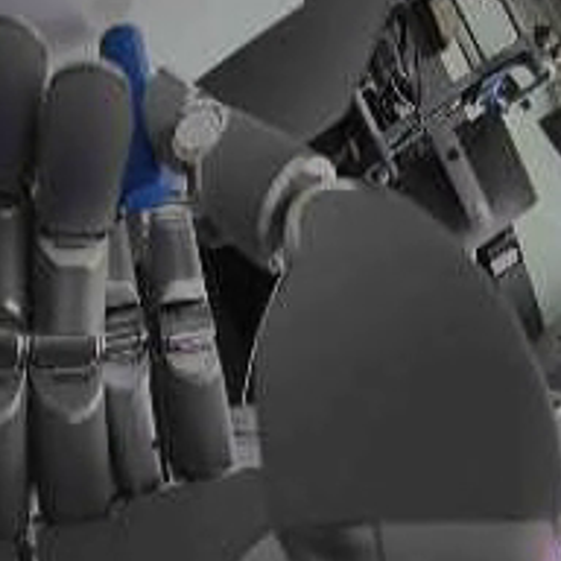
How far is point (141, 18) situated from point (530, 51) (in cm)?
131.2

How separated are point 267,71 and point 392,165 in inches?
37.25

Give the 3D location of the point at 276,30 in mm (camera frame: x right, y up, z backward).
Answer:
(0, 125, -225)

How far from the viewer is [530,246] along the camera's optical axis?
10.253 ft

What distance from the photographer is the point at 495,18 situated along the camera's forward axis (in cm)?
245.6

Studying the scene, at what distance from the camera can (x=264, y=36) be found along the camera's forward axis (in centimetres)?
22.5

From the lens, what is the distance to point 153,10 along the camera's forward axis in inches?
5.35

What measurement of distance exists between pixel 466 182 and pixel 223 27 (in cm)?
116.2

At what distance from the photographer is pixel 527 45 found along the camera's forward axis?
101.5 centimetres

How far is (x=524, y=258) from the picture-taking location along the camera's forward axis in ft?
10.40

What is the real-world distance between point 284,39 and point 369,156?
1.19 meters

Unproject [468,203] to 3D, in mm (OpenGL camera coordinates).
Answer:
(598, 187, -1162)

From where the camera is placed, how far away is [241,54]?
227mm

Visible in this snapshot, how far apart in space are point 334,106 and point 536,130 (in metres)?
3.19

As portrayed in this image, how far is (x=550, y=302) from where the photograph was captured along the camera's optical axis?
318.4cm

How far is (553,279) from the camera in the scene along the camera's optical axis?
3116 mm

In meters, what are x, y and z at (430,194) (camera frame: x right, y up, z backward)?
(0.498, 0.220, -1.236)
